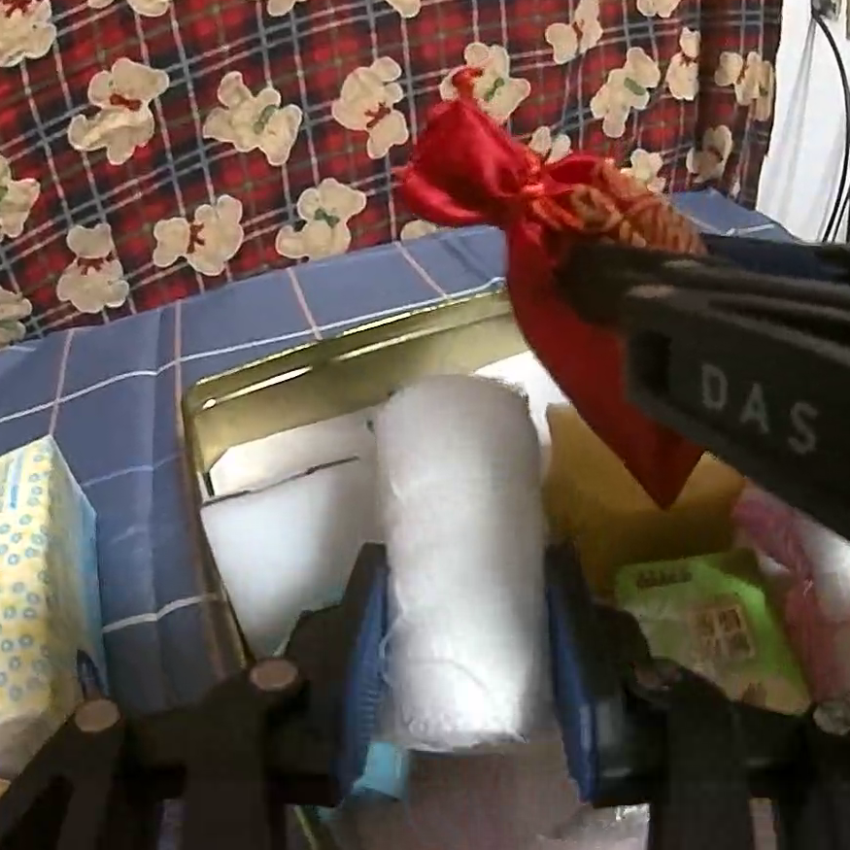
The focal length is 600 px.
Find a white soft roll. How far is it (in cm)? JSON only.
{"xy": [456, 527], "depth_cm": 11.0}
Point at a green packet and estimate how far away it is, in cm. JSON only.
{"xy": [708, 624], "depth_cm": 15.8}
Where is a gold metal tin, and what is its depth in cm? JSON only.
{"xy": [329, 357], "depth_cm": 25.8}
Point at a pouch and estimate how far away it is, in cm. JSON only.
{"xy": [590, 367], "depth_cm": 14.8}
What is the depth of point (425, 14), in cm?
37.4
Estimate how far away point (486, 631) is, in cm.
9.8
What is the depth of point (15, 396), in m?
0.317
